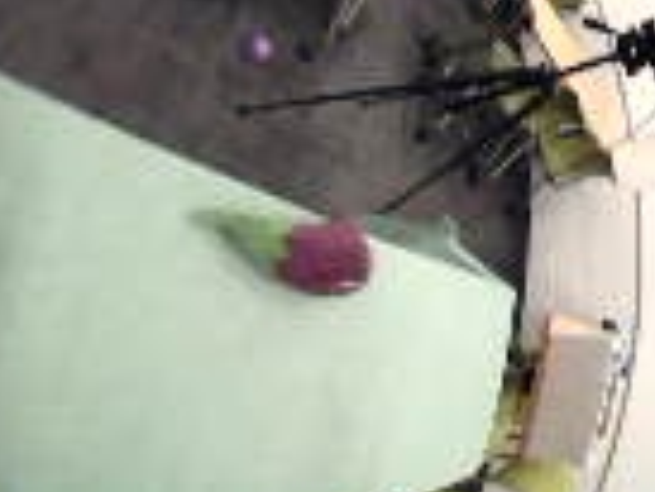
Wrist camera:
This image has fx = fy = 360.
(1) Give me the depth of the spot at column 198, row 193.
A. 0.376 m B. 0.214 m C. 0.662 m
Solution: A. 0.376 m
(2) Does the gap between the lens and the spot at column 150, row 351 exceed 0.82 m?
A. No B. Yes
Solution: A. No
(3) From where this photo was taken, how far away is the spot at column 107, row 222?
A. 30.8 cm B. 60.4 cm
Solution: A. 30.8 cm
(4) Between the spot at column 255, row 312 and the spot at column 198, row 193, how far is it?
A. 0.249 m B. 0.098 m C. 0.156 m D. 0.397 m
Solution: C. 0.156 m
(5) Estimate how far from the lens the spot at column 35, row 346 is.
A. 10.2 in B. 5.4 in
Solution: A. 10.2 in
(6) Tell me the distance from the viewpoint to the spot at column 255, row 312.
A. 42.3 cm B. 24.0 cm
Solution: A. 42.3 cm
